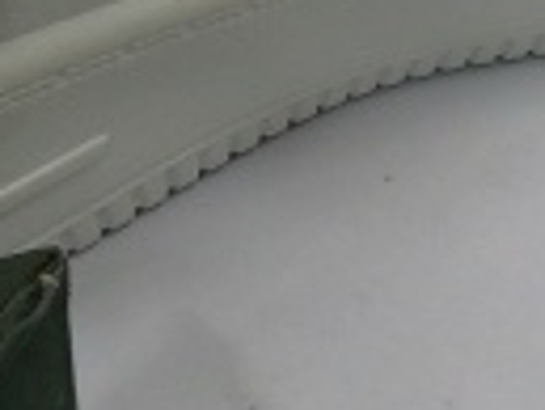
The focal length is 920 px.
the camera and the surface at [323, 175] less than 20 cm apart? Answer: yes
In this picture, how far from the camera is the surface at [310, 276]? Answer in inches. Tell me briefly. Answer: The surface at [310, 276] is at a depth of 4.7 in.
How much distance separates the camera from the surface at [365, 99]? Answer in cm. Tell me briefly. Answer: In camera coordinates, the surface at [365, 99] has a depth of 13.9 cm.
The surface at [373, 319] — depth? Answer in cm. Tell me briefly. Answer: The surface at [373, 319] appears at a camera distance of 11.3 cm.
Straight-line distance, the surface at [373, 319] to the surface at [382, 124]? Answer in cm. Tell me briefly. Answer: The distance from the surface at [373, 319] to the surface at [382, 124] is 3.4 cm.
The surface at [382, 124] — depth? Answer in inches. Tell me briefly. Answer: The estimated depth of the surface at [382, 124] from the camera is 5.3 in.
